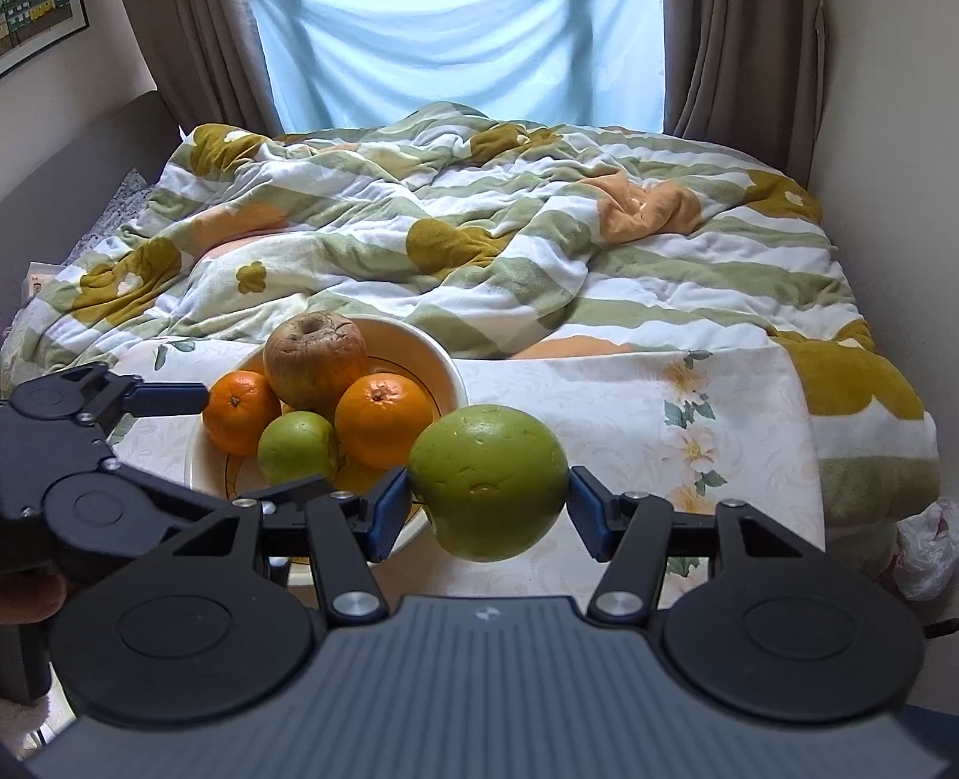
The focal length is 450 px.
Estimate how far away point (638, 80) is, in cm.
108.5
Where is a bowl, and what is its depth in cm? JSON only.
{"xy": [397, 347], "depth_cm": 30.9}
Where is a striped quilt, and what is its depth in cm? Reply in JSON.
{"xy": [527, 253], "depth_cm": 59.4}
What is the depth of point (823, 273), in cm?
56.8
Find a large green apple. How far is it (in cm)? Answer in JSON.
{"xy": [487, 469], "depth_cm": 11.5}
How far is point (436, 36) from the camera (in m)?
1.081
